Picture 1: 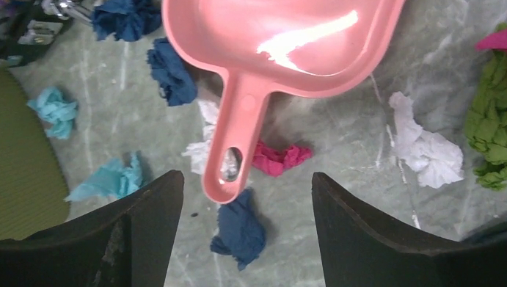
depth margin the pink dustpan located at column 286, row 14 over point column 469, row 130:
0.03 meters.
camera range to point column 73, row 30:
0.28 meters.
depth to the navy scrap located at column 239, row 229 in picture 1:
0.24 meters.
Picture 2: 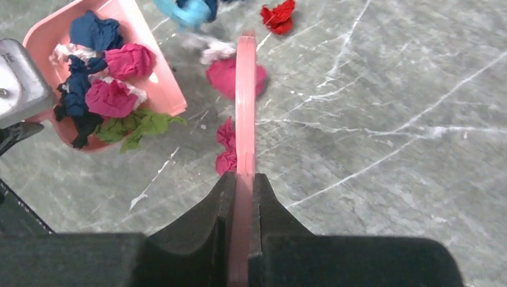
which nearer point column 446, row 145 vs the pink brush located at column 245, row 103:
The pink brush located at column 245, row 103.
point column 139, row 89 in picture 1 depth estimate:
0.27 meters.
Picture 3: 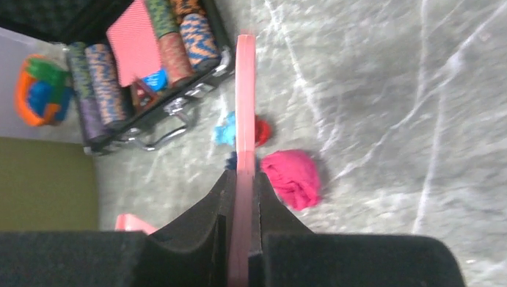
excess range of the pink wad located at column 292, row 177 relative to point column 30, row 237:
0.30 meters.
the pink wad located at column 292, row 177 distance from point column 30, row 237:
0.30 meters.
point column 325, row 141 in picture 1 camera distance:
0.21 meters.
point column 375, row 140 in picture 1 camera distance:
0.20 meters.
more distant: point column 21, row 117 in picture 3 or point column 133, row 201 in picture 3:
Point column 21, row 117 in picture 3.
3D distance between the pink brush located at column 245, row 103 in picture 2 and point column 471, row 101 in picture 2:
0.33 meters.
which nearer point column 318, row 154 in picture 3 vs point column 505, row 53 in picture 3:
Point column 505, row 53 in picture 3.
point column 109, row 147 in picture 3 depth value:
0.49 meters.
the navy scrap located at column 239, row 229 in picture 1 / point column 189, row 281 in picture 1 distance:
0.11 meters.
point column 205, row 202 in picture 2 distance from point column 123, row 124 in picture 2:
0.23 meters.
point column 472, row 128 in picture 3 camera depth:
0.28 meters.
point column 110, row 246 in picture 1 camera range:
0.08 meters.
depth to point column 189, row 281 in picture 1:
0.31 meters.
